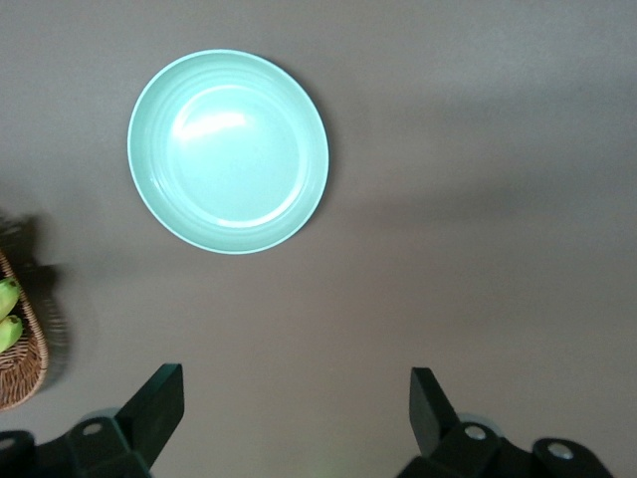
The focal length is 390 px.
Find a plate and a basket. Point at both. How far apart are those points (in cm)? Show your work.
Plate: pixel (229, 149), depth ≈ 40.0 cm
Basket: pixel (19, 369), depth ≈ 48.2 cm
Difference across the image ≈ 38.3 cm
Depth difference = 48.2 - 40.0 = 8.2 cm
Straight-line distance = √(difference across the image² + depth difference²) = √(38.3² + 8.2²) = 39.2 cm
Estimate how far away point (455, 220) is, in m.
0.429
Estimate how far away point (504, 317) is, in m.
0.471
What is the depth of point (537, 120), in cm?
39.3
